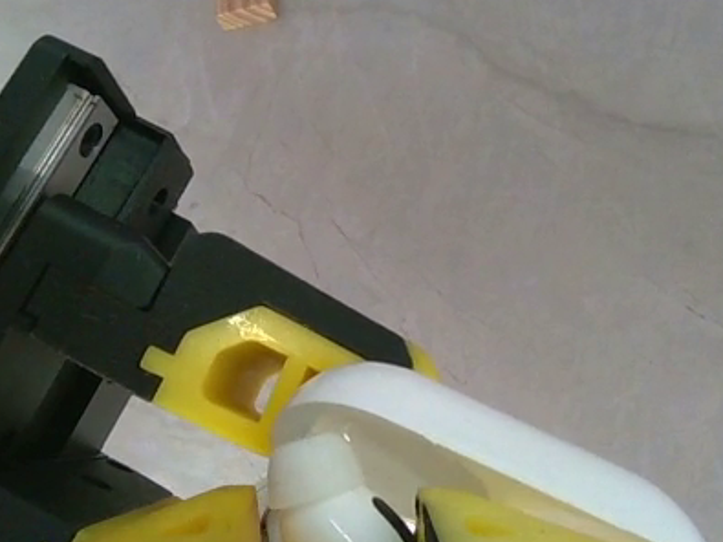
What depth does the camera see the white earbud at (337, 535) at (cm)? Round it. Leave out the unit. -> 9
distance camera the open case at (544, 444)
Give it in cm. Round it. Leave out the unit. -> 9
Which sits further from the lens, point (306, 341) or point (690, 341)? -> point (690, 341)
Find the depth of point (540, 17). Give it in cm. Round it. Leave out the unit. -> 34
